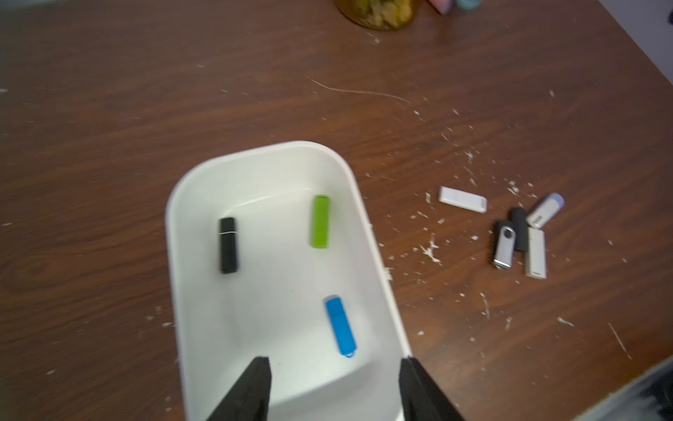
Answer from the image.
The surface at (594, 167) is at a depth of 34 cm.
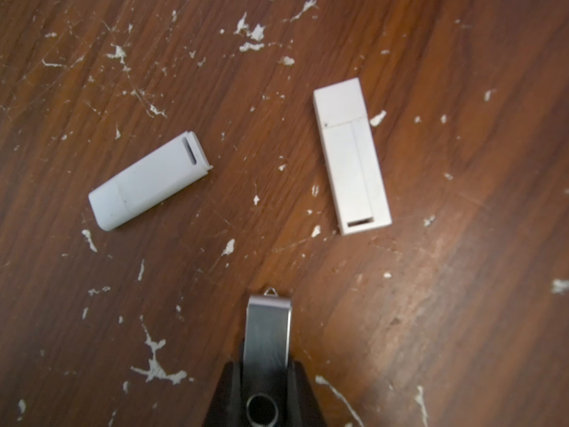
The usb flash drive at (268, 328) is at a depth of 9 cm.
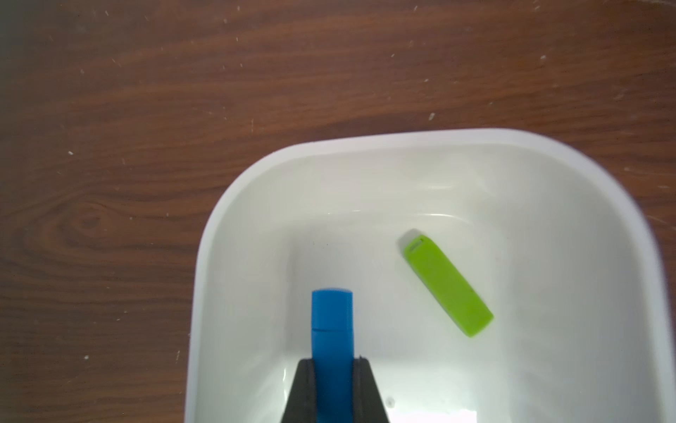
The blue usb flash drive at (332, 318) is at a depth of 9 cm.
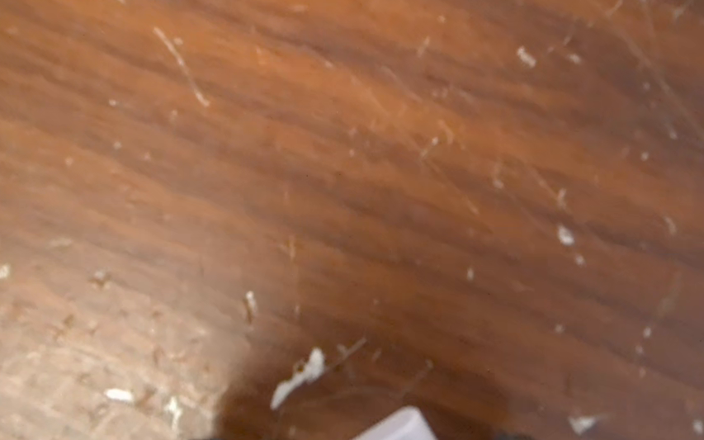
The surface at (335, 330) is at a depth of 10 cm.
